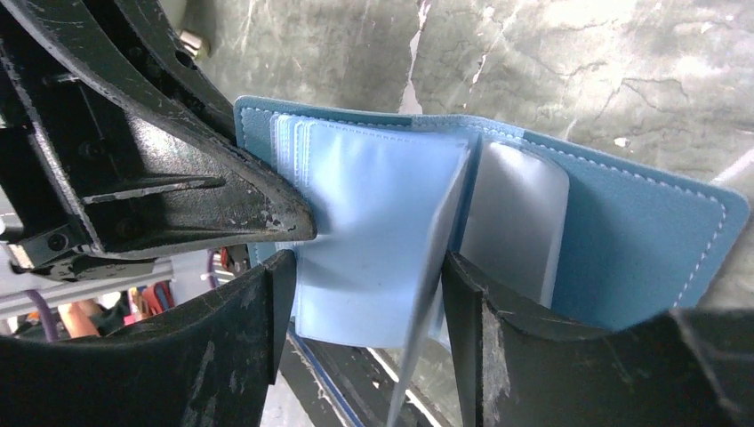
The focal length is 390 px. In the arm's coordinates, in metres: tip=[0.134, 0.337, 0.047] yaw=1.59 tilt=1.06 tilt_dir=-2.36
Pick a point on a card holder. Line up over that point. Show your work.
Card holder: at (653, 224)
Going straight down, the gripper lands at: (369, 260)
Offset right in the image ≈ 0.083 m
Offset up in the image ≈ 0.024 m
Image right, in the arm's axes = (cos(yaw), sin(yaw)) = (cos(1.59), sin(1.59)) = (-0.019, 1.000)
Image up, in the arm's axes = (-sin(yaw), cos(yaw)) = (-1.000, -0.019)
Move = offset right × image right + offset up × image up = 0.083 × (-0.019, 1.000) + 0.024 × (-1.000, -0.019) = (-0.026, 0.083) m
Goal = tip + move = (0.134, 0.337) + (-0.026, 0.083) = (0.108, 0.420) m
Length of the move = √((-0.026)² + 0.083²) = 0.087 m
Lined up before moving (within 0.02 m)? 0.087 ≥ 0.02, so no
